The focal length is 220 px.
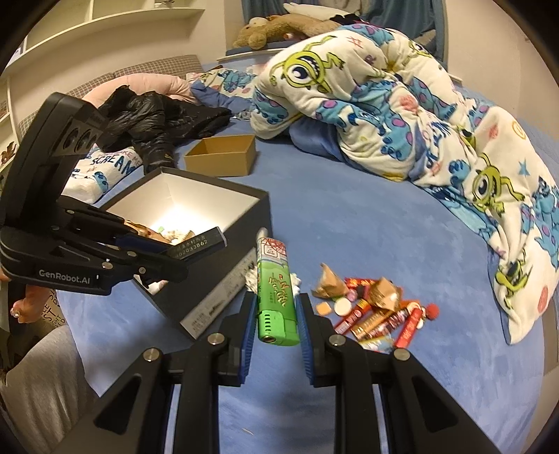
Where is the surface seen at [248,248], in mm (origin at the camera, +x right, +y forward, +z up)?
(-37, 294, -11)

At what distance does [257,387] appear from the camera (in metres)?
0.216

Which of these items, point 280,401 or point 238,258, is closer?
point 280,401

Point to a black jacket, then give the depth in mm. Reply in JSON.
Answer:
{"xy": [154, 112], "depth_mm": 663}

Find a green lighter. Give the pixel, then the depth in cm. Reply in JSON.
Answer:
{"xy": [276, 290], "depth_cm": 12.6}

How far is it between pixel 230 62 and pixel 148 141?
1.034 m

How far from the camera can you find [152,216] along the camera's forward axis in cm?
44.7

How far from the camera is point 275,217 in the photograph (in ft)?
1.486

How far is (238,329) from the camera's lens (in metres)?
0.088

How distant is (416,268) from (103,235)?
1.462ft

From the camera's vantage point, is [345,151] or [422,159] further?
[345,151]

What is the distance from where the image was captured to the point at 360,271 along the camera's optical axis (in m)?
0.332

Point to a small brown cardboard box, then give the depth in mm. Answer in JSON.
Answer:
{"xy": [222, 155], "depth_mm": 568}

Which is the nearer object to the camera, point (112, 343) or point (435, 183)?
point (112, 343)

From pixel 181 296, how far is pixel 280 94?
648 millimetres

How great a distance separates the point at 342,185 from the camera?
53.8cm

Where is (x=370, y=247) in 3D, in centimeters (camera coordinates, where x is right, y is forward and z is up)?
(17.7, 37.1, -1.2)

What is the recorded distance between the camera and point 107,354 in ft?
0.757

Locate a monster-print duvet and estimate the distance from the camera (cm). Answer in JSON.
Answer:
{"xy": [402, 105], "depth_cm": 47.3}

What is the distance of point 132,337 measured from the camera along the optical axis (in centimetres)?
26.0

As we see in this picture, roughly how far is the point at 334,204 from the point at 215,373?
0.456 meters
